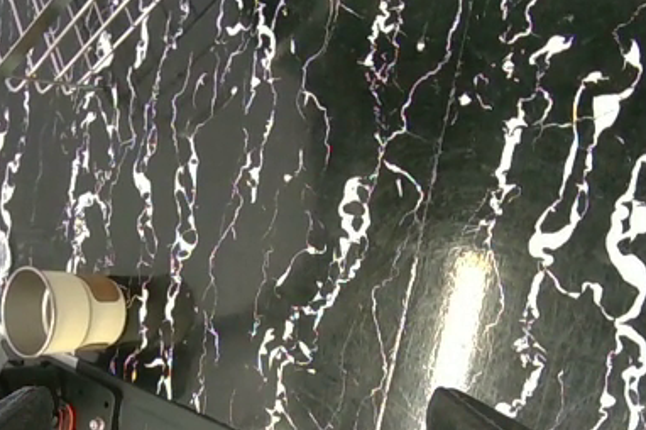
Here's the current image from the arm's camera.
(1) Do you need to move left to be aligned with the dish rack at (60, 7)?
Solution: Yes
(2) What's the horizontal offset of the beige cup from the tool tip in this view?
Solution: Left by 15.0 cm
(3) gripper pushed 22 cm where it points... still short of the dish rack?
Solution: Yes
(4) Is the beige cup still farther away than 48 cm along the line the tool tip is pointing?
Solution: No
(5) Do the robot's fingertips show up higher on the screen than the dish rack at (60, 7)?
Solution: No
